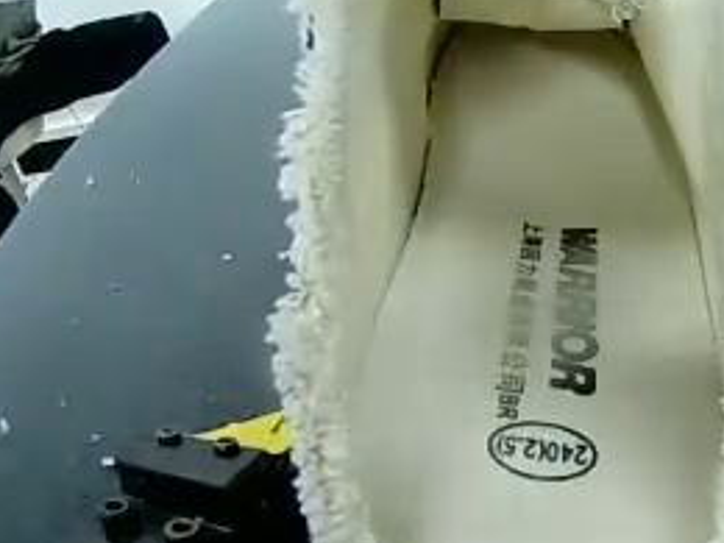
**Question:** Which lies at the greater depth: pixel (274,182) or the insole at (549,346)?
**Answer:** Pixel (274,182)

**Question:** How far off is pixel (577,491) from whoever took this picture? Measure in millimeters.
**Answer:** 83 millimeters

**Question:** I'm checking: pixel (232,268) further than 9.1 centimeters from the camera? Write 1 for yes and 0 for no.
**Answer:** 1

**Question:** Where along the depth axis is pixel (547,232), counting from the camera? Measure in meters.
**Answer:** 0.127 meters

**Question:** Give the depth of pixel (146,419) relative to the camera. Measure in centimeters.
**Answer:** 14.1 centimeters

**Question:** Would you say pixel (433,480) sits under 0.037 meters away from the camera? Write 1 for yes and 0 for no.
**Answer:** 0

